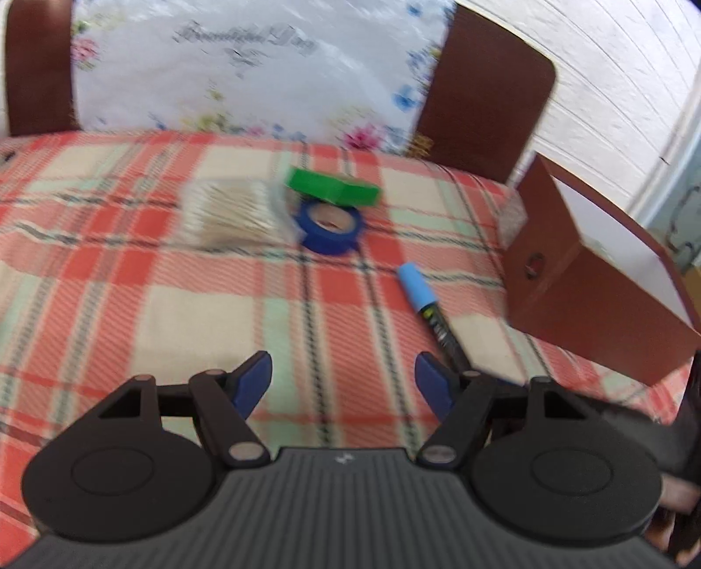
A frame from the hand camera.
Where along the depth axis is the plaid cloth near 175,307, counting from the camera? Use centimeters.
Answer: about 18.6 centimeters
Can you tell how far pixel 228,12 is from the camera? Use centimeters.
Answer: about 25.2 centimeters
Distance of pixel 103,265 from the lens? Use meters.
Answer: about 0.187 meters
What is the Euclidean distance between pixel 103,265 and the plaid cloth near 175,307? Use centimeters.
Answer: about 7.1 centimeters
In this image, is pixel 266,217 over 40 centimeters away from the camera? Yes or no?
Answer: no
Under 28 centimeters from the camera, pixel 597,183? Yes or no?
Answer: no
